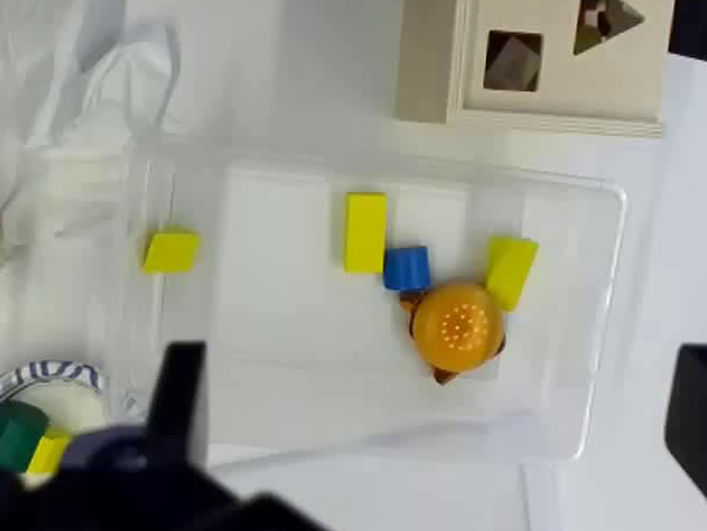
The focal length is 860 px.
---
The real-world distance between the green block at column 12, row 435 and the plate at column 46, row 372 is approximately 5.3 centimeters.
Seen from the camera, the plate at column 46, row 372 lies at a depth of 62.4 centimeters.
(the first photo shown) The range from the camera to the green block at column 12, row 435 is 59.5 centimeters.
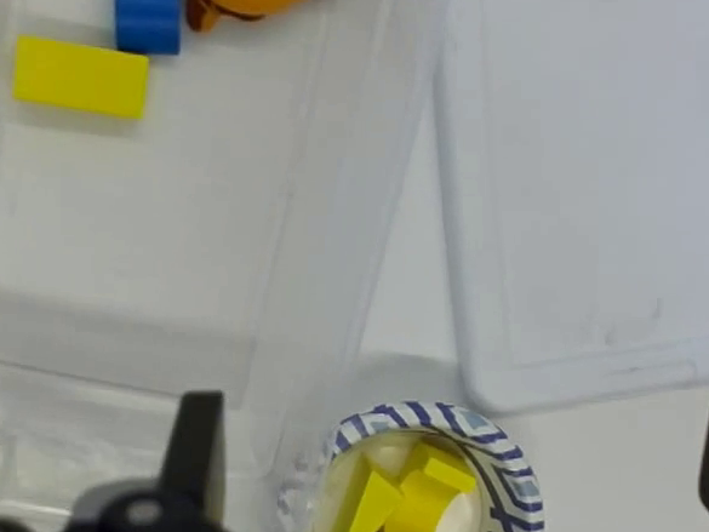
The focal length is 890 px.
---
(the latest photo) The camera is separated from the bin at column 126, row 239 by 43.6 centimeters.
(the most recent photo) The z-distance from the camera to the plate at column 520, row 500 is 49.2 centimeters.
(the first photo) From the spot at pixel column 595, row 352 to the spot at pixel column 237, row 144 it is 33.5 centimeters.
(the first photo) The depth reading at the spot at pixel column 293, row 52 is 62.7 centimeters.
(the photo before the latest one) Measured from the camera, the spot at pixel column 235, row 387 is 66.9 centimeters away.
